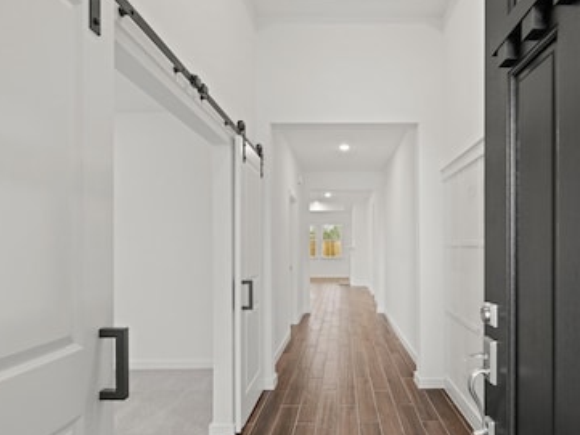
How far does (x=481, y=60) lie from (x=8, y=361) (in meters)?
3.11

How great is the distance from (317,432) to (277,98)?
9.27 ft

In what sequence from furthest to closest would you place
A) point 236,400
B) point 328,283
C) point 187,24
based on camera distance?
point 328,283
point 236,400
point 187,24

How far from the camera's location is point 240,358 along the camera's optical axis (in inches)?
131

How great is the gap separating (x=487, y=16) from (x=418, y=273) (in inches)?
135

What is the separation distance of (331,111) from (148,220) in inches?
92.5

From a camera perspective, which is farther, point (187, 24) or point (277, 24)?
point (277, 24)

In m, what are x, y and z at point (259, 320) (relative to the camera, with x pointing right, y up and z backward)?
(-0.24, -0.87, -4.14)

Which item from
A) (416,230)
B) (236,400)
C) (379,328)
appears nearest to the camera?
(236,400)

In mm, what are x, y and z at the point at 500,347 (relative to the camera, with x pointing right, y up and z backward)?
(477, -294, -1041)

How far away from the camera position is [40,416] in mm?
1136

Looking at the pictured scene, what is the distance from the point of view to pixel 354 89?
4.46m

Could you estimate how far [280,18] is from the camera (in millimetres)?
4510

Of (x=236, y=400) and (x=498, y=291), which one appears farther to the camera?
(x=236, y=400)

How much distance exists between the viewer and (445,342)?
4.18 m

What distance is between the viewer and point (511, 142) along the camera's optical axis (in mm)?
1037

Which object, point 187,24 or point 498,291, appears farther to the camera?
point 187,24

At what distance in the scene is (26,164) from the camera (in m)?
1.14

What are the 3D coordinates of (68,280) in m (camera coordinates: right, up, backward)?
(-0.54, -0.16, -1.27)

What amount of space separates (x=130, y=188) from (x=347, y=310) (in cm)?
544

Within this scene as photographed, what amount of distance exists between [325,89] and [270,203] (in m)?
1.13

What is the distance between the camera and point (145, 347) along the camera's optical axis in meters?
5.33

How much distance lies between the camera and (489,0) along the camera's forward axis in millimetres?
1210
